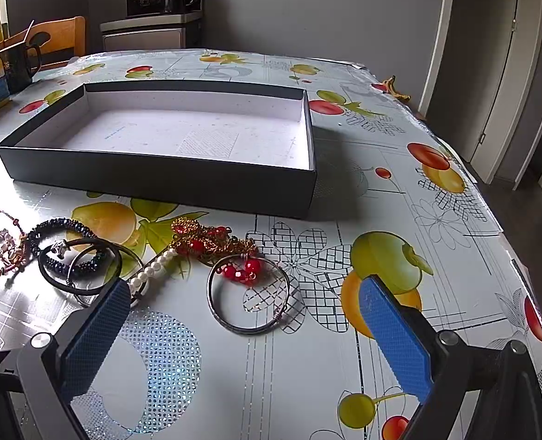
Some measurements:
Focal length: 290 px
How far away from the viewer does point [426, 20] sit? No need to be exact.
Approximately 108 cm.
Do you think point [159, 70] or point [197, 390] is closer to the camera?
Point [197, 390] is closest.
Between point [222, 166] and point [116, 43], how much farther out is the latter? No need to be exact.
About 73 cm.
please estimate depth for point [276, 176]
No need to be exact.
I'd estimate 18 cm.
